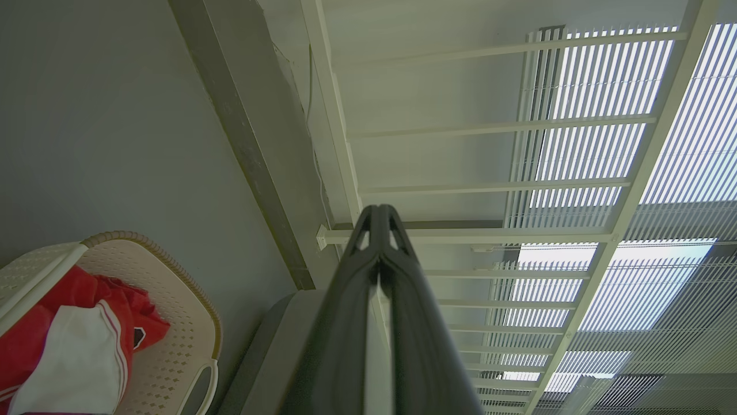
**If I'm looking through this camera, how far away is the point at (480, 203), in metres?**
I'd estimate 1.059 metres.

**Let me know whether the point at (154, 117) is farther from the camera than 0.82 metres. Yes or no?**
No.

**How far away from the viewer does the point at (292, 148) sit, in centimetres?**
Approximately 86.9 centimetres.

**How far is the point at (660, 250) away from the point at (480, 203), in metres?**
Straight line: 0.759 metres.

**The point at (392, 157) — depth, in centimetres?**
I'd say 107.6 centimetres.

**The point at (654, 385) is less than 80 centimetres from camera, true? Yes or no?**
No.

